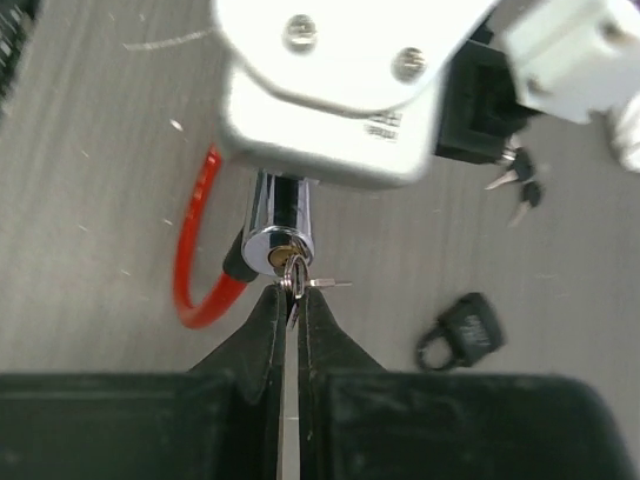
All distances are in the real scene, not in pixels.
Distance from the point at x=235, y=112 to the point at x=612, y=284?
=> approx. 60.3 centimetres
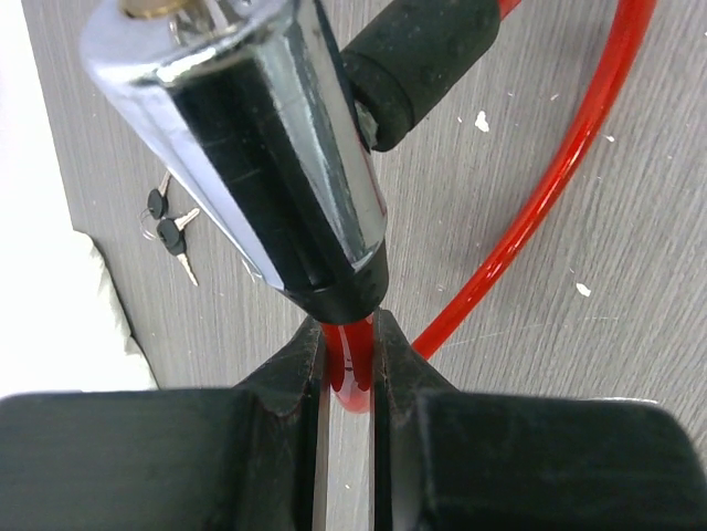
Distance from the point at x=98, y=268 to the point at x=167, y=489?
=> approx. 58.3 centimetres
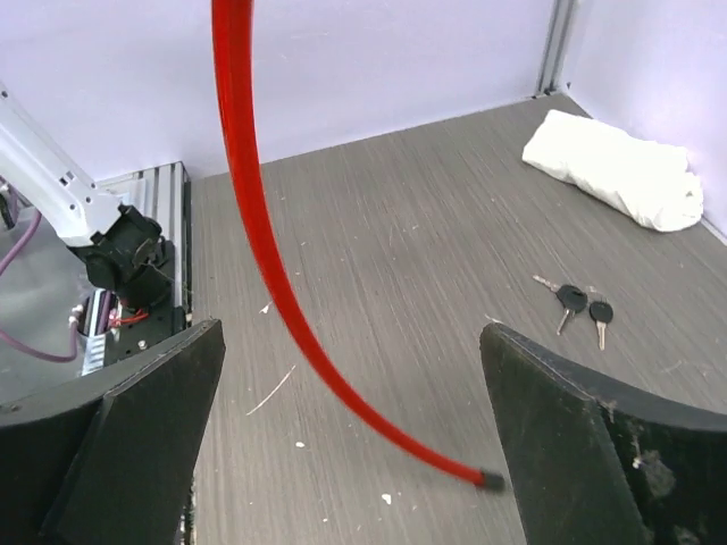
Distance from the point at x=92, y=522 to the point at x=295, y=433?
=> approx. 42.8 centimetres
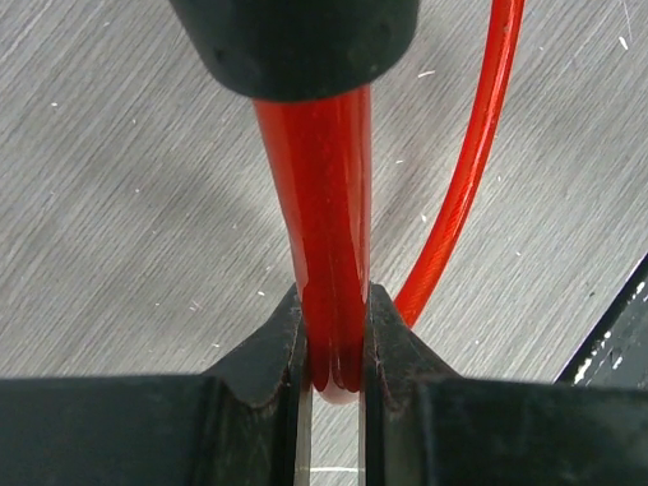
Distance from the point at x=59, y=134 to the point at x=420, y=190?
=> approx. 17.9 centimetres
